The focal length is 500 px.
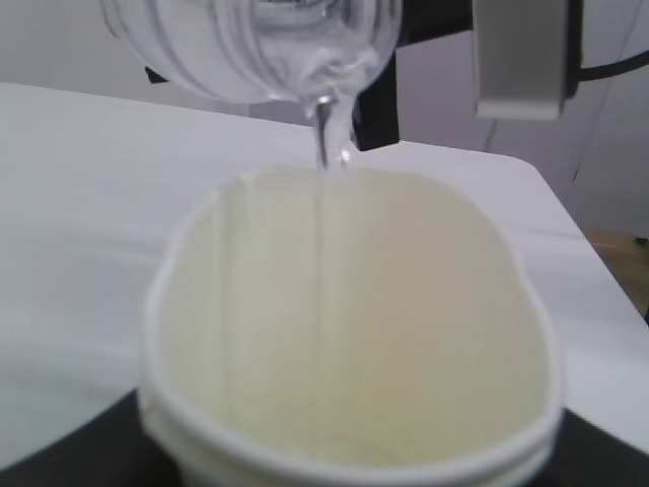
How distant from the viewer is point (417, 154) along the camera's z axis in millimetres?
493

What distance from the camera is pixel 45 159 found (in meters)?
0.383

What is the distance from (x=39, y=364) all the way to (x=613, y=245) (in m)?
1.626

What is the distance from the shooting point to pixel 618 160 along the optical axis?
1381 mm

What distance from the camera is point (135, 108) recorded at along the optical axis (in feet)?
1.694

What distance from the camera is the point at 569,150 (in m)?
1.364

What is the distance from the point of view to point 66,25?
0.587 m

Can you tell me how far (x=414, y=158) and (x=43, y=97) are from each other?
0.378 meters

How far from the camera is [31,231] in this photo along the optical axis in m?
0.297

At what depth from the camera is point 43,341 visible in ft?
0.731

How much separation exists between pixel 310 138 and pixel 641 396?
354 millimetres

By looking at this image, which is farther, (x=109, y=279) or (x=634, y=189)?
(x=634, y=189)

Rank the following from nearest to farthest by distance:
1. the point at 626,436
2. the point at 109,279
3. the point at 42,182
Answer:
the point at 626,436, the point at 109,279, the point at 42,182

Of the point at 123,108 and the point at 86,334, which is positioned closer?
the point at 86,334

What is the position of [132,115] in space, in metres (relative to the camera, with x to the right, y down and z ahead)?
(-0.190, -0.110, 0.496)

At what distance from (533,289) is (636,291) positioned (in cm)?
124.4

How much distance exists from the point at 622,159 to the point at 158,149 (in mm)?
1356

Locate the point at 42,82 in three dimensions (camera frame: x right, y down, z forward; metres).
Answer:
(-0.334, -0.170, 0.595)

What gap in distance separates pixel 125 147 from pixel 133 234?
0.478 ft

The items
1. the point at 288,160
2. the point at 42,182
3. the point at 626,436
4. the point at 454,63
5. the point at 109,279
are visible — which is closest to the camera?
the point at 626,436

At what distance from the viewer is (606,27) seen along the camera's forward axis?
1.223 m

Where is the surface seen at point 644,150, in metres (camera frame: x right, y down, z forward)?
(0.869, -0.207, 1.368)
